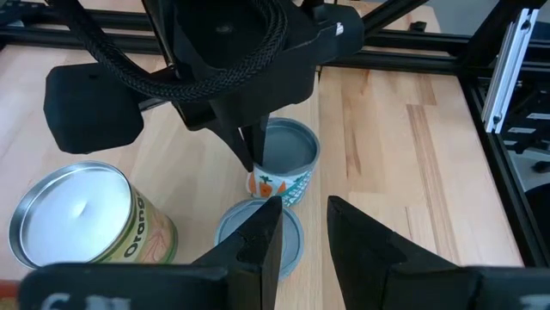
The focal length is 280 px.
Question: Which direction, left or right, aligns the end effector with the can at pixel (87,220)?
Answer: Left, judging by the image.

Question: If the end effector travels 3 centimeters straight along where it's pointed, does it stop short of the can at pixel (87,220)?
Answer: Yes.

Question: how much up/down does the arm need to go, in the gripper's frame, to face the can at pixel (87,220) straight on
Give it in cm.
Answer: Go 3.8 centimeters down.

